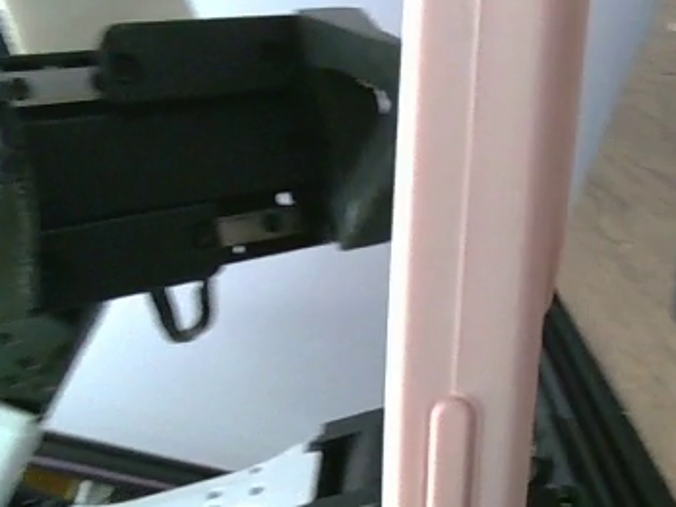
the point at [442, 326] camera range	5.9 cm.
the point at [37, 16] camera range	21.9 cm.
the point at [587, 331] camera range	49.3 cm.
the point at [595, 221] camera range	53.8 cm.
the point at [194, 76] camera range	21.0 cm.
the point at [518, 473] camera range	6.1 cm.
